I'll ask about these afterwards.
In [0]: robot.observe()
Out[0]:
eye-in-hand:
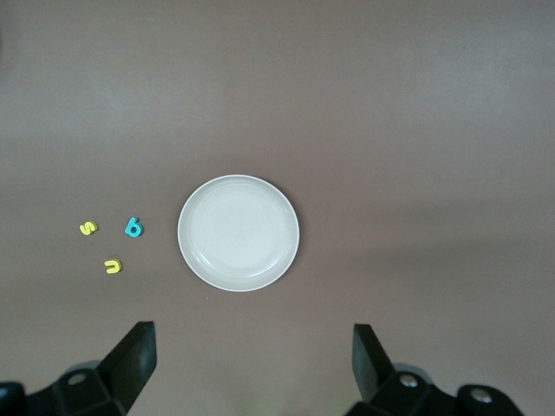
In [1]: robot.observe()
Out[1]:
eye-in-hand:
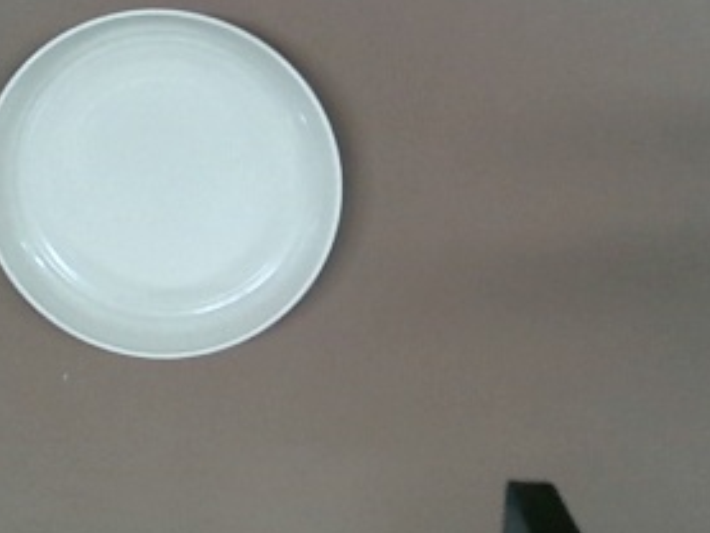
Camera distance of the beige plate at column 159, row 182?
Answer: Roughly 55.2 cm.
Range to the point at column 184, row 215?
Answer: Roughly 56.0 cm.
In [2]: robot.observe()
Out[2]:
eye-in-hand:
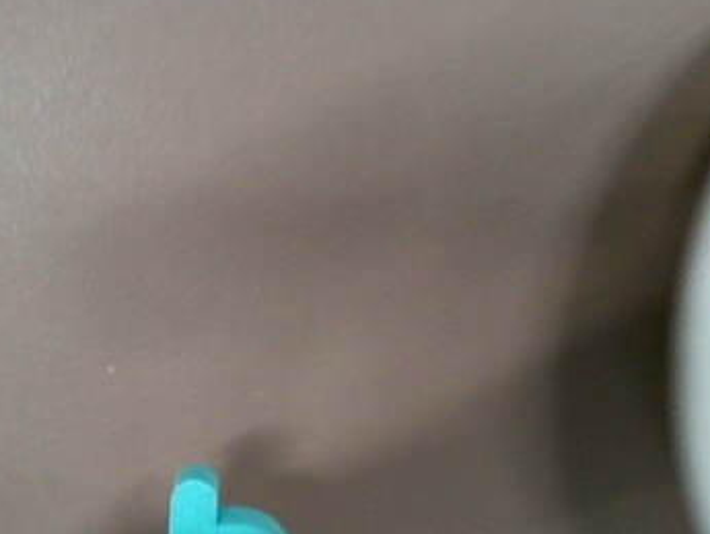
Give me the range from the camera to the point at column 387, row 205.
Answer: Roughly 17.3 cm.
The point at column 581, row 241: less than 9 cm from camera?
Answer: Nope.
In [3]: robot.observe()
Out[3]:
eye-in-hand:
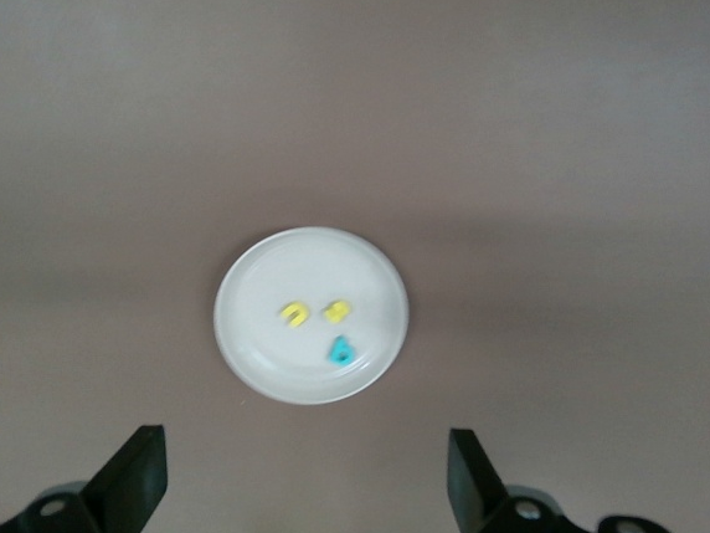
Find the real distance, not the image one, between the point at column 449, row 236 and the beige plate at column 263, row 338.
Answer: Roughly 22.8 cm.
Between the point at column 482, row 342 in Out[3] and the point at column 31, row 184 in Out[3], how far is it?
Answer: Roughly 50.1 cm.
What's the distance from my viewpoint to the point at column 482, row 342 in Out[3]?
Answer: Roughly 54.8 cm.
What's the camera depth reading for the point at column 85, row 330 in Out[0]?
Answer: Roughly 61.4 cm.
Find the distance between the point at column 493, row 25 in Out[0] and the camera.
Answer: Roughly 50.1 cm.
